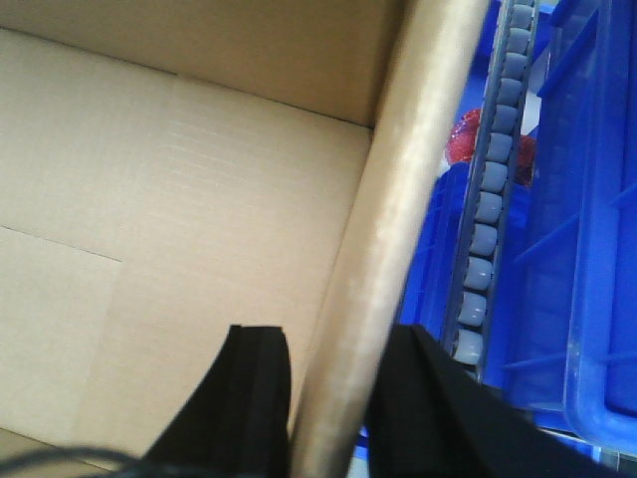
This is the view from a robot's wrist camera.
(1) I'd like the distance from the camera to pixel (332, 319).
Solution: roughly 3.8 in
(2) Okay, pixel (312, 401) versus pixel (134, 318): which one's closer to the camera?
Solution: pixel (312, 401)
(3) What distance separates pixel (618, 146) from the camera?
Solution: roughly 11.1 in
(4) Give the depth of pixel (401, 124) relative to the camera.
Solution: roughly 3.7 in
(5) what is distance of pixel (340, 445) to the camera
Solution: roughly 3.5 in
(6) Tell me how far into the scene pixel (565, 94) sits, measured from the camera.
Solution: roughly 16.9 in
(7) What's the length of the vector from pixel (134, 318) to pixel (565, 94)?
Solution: roughly 15.4 in
